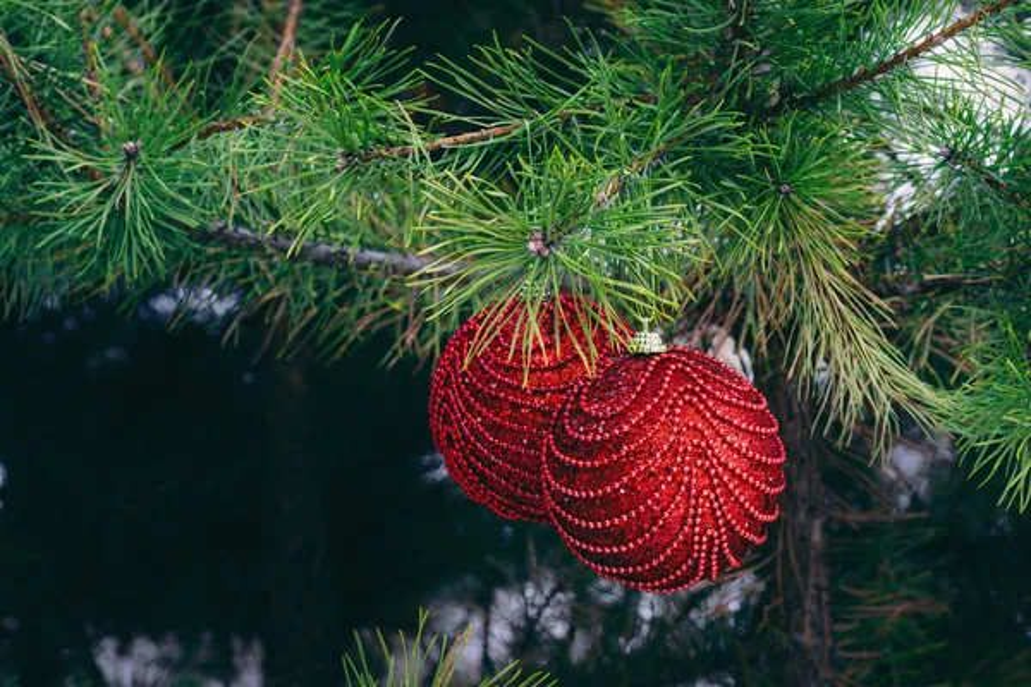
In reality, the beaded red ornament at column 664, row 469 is 3.1 inches wide.
